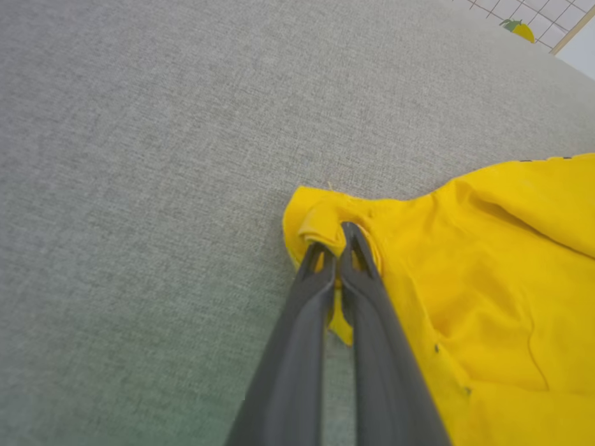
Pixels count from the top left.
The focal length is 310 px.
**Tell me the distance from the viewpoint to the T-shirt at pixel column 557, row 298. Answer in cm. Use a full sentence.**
The depth of the T-shirt at pixel column 557, row 298 is 15.1 cm.

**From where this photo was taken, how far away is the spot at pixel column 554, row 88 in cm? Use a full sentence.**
The spot at pixel column 554, row 88 lies at roughly 24.8 cm from the camera.

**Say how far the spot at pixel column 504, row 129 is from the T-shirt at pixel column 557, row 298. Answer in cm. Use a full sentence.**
The spot at pixel column 504, row 129 and the T-shirt at pixel column 557, row 298 are 11.1 cm apart.

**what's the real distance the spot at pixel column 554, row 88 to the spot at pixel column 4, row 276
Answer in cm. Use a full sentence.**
The distance from the spot at pixel column 554, row 88 to the spot at pixel column 4, row 276 is 38.1 cm.

